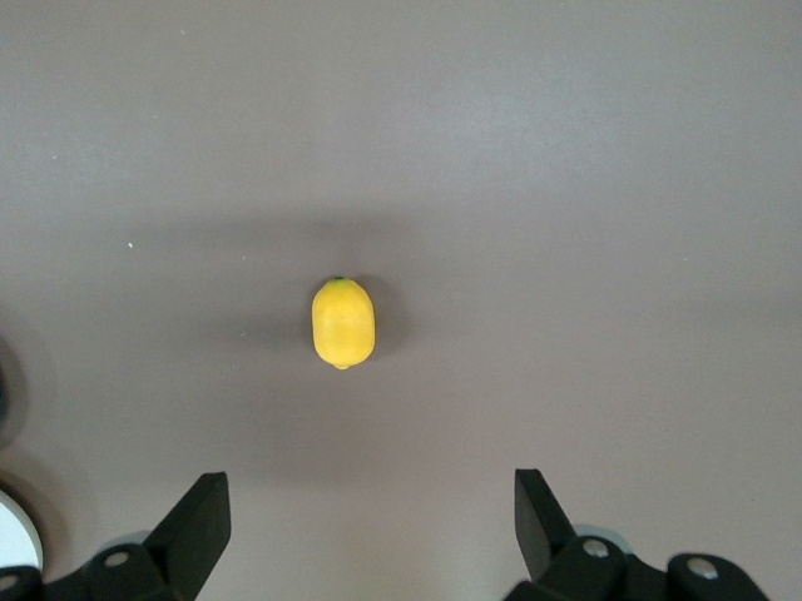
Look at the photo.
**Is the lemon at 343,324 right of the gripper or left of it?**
Left

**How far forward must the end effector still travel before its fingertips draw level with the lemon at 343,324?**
11.3 inches

